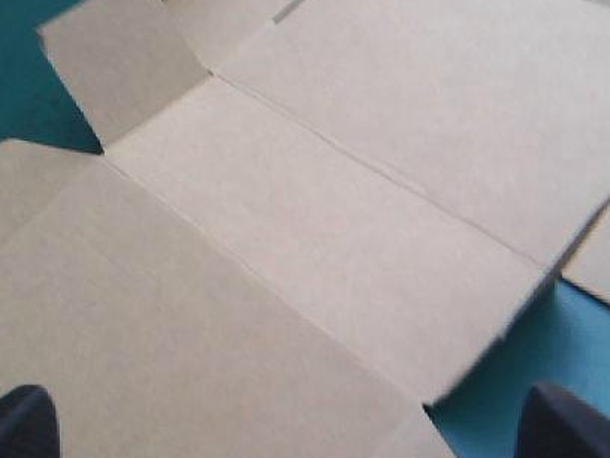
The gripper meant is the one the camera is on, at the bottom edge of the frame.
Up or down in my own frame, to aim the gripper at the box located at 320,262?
down
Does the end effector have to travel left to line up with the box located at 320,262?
no
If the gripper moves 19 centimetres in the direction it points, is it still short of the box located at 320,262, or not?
yes
